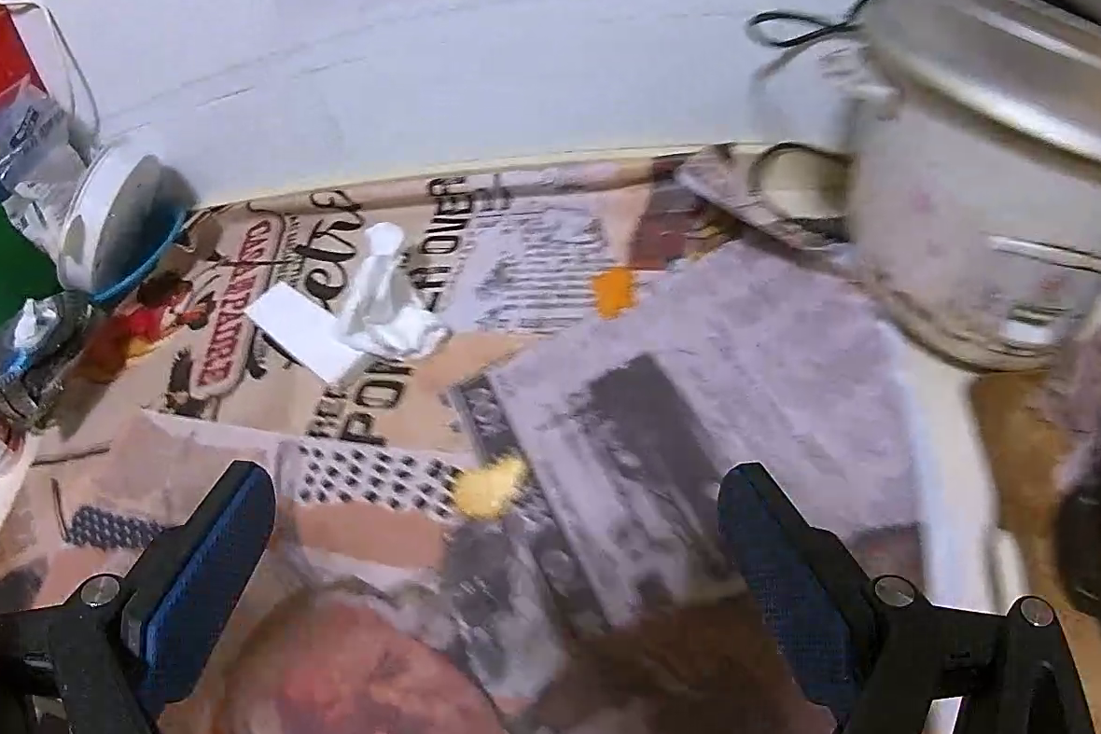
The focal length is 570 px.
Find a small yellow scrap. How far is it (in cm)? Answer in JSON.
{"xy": [485, 491], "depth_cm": 33.8}
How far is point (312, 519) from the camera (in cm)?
34.8
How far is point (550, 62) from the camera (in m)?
0.456
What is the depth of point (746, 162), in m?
0.453
